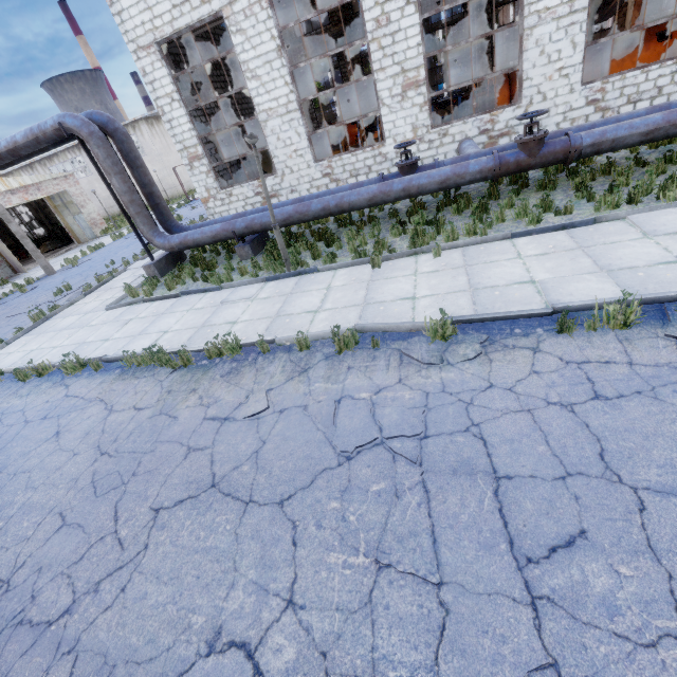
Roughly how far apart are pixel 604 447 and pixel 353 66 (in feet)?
103

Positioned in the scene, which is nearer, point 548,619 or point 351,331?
point 548,619

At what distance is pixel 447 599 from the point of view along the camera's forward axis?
8.39 feet

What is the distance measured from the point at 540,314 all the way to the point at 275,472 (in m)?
4.23

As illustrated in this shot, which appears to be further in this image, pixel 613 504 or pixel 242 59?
pixel 242 59

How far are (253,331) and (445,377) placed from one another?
416 centimetres

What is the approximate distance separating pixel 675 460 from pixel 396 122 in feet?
41.5

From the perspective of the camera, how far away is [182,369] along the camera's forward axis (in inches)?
259

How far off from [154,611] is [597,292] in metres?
6.63

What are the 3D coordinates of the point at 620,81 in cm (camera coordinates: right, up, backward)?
(856, 779, -1027)

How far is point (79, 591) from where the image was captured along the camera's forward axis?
345 cm

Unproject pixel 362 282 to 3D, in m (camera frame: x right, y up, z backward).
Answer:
(0.53, 1.23, -7.48)

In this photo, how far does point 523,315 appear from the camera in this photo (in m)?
4.96

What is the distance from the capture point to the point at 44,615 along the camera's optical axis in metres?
3.35

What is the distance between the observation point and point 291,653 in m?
2.58

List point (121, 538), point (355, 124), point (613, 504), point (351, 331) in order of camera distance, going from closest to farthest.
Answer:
1. point (613, 504)
2. point (121, 538)
3. point (351, 331)
4. point (355, 124)

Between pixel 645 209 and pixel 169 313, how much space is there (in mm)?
11058

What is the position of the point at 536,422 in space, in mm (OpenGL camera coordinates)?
(2107, -893, -3596)

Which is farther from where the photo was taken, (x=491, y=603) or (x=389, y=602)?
(x=389, y=602)

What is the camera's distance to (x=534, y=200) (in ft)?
28.7

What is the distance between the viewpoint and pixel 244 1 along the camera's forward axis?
1093 centimetres

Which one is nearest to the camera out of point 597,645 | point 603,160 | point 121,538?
point 597,645

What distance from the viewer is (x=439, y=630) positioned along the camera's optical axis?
8.05ft
